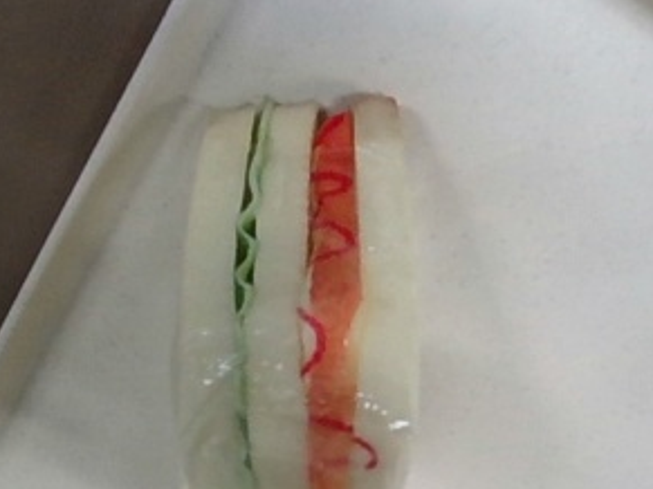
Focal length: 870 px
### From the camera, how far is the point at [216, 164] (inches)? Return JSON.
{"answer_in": 8.0}

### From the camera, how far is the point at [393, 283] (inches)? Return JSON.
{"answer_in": 7.2}

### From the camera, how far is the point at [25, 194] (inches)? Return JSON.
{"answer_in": 9.1}

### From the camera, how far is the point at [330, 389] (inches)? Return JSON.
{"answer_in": 6.7}

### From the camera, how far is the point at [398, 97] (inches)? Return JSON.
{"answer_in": 8.4}

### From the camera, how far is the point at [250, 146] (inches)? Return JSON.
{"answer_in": 8.0}

